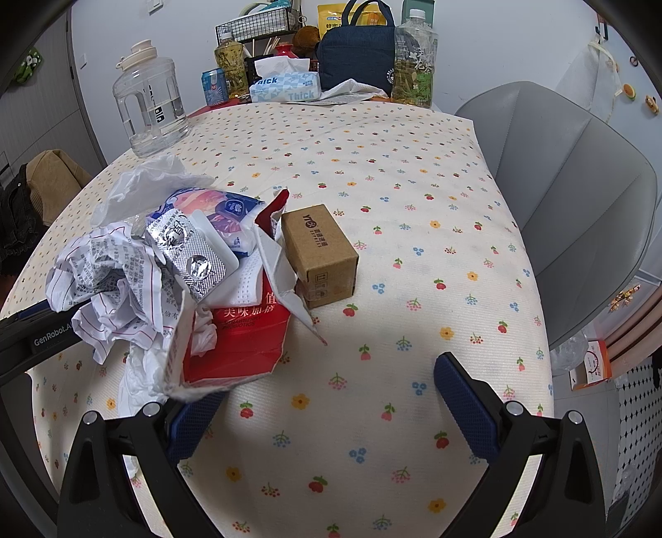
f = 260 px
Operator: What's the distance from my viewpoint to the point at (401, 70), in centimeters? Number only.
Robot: 35.3
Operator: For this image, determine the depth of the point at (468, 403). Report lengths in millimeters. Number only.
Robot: 75
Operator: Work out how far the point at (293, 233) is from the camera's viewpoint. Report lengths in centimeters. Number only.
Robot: 12.2
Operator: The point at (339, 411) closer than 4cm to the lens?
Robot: No
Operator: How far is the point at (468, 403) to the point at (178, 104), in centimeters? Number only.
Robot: 52.8
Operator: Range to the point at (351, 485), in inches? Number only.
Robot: 3.2
